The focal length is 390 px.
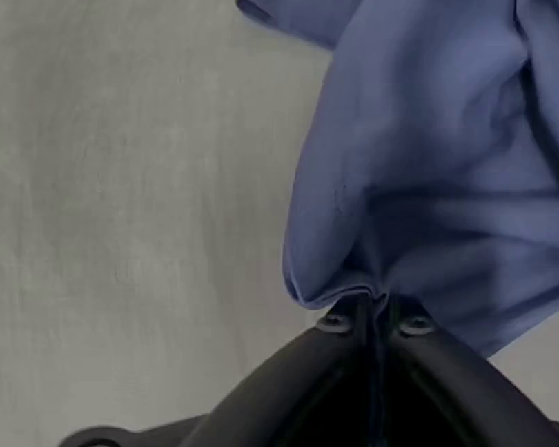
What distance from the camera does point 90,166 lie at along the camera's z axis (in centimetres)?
15.3

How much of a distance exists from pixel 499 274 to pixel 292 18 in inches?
5.22

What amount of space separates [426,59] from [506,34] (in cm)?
3.4

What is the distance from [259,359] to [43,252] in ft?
0.32

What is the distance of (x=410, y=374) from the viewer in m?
0.08

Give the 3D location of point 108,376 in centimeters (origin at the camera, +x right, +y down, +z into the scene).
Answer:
(-6.4, 5.8, 13.4)

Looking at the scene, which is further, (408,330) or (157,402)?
(157,402)

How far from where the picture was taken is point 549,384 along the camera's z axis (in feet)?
0.36

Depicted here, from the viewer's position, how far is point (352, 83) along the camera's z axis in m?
0.11

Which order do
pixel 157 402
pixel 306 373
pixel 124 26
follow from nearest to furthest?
pixel 306 373 → pixel 157 402 → pixel 124 26

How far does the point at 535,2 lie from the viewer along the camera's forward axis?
103 mm

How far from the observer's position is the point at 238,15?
15.9 centimetres

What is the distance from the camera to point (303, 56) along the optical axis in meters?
0.15

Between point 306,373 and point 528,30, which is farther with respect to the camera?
point 528,30

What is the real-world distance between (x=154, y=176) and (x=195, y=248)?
0.03 meters

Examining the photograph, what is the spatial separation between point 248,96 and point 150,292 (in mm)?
83

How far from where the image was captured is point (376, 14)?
0.10 m

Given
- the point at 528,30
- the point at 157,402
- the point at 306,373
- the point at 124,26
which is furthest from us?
the point at 124,26

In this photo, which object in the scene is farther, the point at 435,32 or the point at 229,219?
the point at 229,219

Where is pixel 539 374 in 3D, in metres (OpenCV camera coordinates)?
(0.085, 0.059, 0.113)

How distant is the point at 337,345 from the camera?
0.09 meters

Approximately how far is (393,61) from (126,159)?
108 millimetres

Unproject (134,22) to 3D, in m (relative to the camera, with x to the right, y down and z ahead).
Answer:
(-0.075, -0.091, 0.167)
